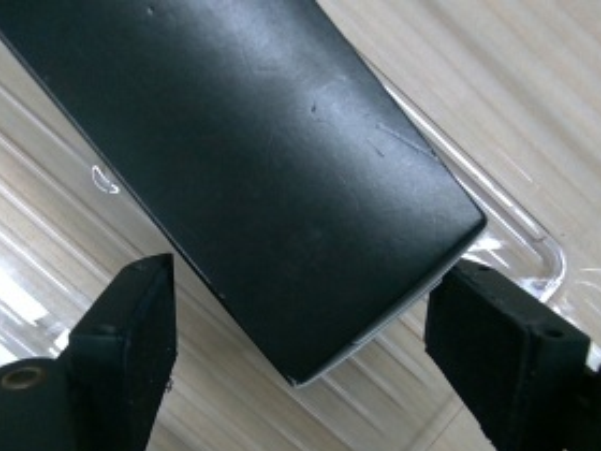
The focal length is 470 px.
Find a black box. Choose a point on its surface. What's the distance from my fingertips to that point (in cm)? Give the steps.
Where the fingertips would meet: pixel (297, 284), depth ≈ 11.2 cm
Black box: pixel (237, 162), depth ≈ 9.2 cm
Ahead = object depth − fingertip depth = 9.2 − 11.2 = -2.0 cm
Right of the fingertips ≈ -1.4 cm
Down from the fingertips ≈ -2.5 cm
Total distance = √(ahead² + right² + down²) = √((-2.0)² + (-1.4)² + (-2.5)²) = 3.5 cm
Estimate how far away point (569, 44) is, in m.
0.15
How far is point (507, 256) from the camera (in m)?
0.15
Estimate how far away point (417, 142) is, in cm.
9.4
